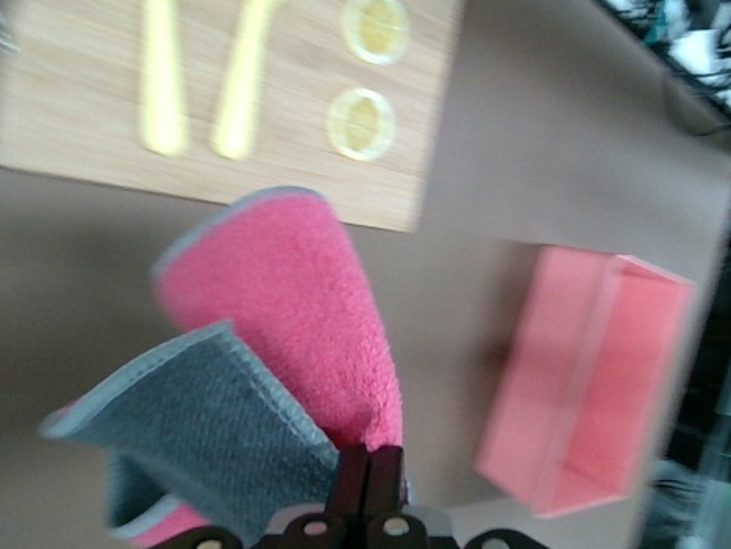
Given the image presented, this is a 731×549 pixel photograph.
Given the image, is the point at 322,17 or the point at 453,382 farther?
the point at 453,382

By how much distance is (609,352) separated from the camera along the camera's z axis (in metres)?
0.88

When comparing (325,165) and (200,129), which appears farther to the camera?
(325,165)

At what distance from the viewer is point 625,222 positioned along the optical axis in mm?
886

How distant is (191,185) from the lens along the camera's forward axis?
17.05 inches

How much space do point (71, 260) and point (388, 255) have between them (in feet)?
0.92

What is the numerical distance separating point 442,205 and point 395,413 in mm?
464

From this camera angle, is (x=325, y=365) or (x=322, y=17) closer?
(x=325, y=365)

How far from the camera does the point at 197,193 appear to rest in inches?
17.21

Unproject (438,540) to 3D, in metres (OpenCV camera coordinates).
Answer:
(0.015, 0.053, 0.123)

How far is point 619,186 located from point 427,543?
0.83 m

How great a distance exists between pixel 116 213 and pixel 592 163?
610 mm

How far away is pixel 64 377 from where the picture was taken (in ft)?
1.35

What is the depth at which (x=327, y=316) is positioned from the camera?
0.17 meters

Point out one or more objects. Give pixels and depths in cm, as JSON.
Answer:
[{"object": "cloth", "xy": [272, 340], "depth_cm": 16.7}]

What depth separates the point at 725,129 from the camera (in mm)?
1063

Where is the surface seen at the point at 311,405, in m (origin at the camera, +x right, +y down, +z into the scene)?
(-0.014, 0.035, 0.164)

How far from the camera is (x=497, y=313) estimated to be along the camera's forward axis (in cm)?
72.2
